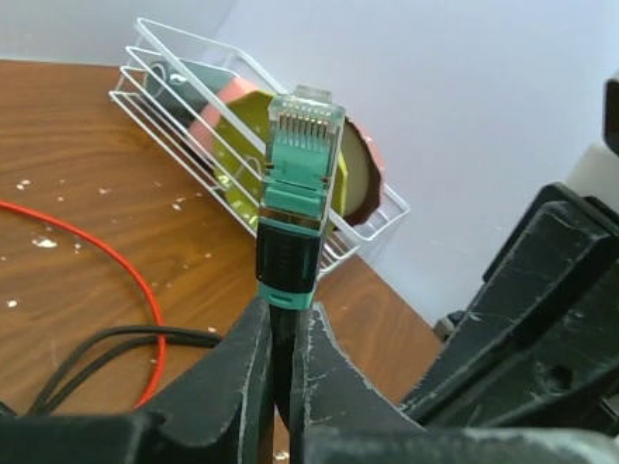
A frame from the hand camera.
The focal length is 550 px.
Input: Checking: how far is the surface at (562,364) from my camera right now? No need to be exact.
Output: 0.17m.
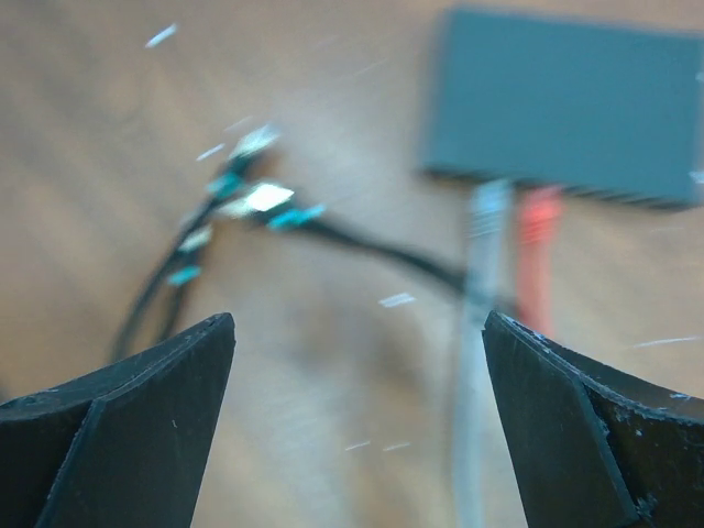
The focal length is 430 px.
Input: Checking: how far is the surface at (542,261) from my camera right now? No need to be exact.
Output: 0.26m.
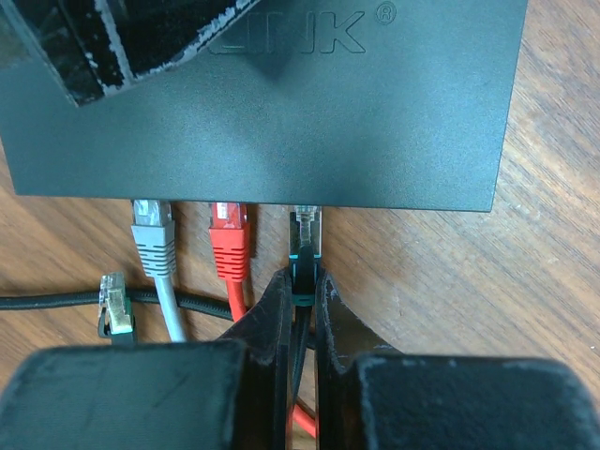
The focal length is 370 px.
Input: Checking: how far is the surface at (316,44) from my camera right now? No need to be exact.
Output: 0.10m.
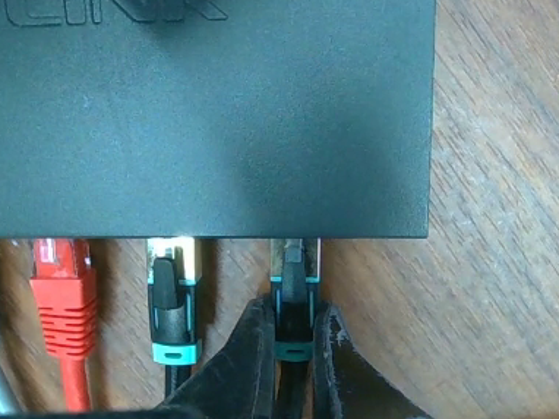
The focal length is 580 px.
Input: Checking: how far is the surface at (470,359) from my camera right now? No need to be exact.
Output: 0.15m.
